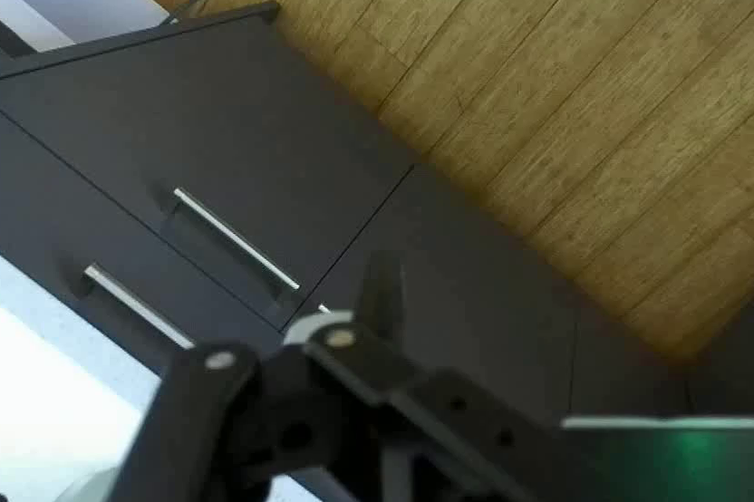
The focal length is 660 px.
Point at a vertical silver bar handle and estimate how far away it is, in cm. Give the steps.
Pixel: (186, 197)
Edge pixels: (174, 189), (299, 287)
Span in pixels = sqrt((299 - 174)^2 + (287 - 189)^2) = 159 px
Physical span ≈ 18.3 cm
Depth = focal length * physical span / span in pixels = 660 * 18.3 / 159 = 76.0 cm
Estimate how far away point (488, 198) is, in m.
1.401
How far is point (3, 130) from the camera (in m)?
0.676
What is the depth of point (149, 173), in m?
0.770
